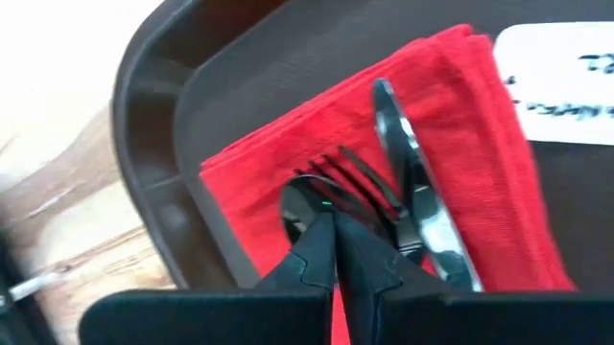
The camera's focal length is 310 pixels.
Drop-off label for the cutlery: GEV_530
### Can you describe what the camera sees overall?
A dark tray sits on a light wood-patterned surface, holding a red cloth with a spoon, a fork and a knife on it. A white label with dark writing is at the right, and the dark gripper reaches in from the bottom of the view.

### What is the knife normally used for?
Cutting food

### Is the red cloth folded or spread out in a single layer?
Folded

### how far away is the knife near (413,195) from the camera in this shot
4.5 inches

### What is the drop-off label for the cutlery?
The drop-off label for the cutlery is GEV_530.

